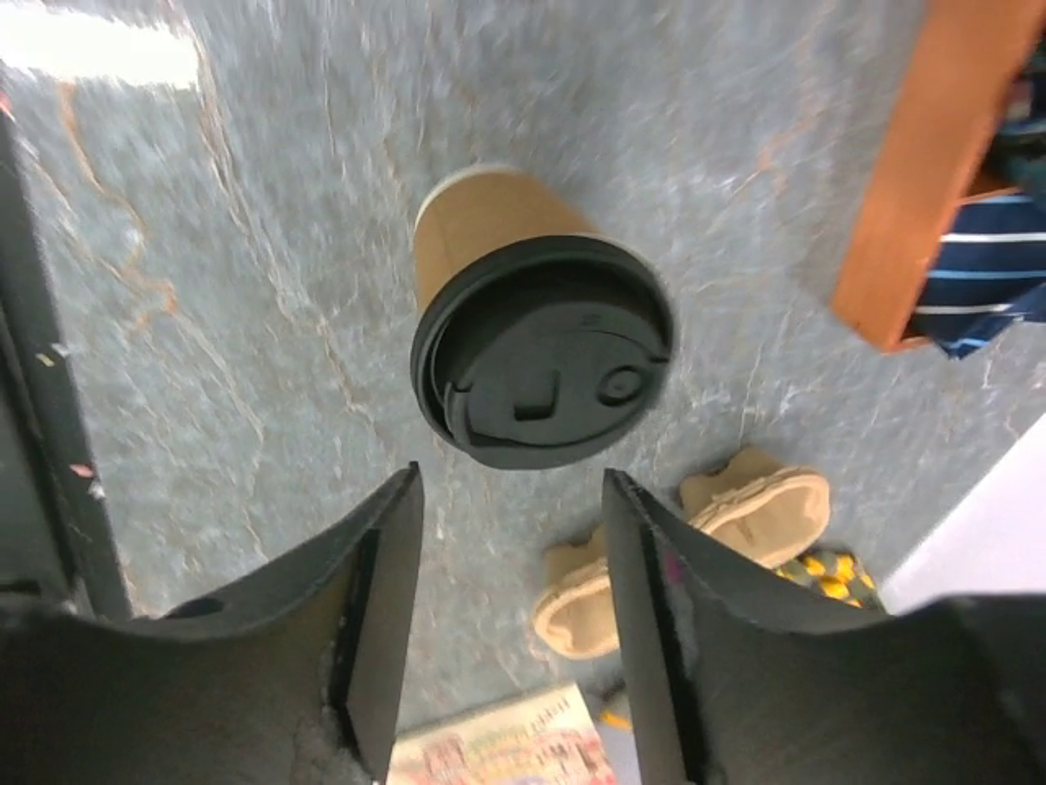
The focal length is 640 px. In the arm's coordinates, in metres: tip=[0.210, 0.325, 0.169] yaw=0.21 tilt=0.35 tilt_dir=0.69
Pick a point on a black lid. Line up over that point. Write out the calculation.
Black lid: at (543, 347)
Going straight down, the gripper lands at: (457, 355)
Offset right in the picture ≈ 0.025 m
Offset up in the picture ≈ 0.001 m
Picture right, in the arm's axes = (cos(yaw), sin(yaw)) = (cos(0.21), sin(0.21)) = (0.978, 0.208)
Picture up, in the arm's axes = (-sin(yaw), cos(yaw)) = (-0.208, 0.978)
Move = offset right × picture right + offset up × picture up = 0.025 × (0.978, 0.208) + 0.001 × (-0.208, 0.978) = (0.024, 0.006) m
New position = tip + move = (0.210, 0.325) + (0.024, 0.006) = (0.234, 0.331) m
Distance to move = √(0.024² + 0.006²) = 0.025 m
Lined up before the move (within 0.02 m)? 0.025 ≥ 0.02, so no
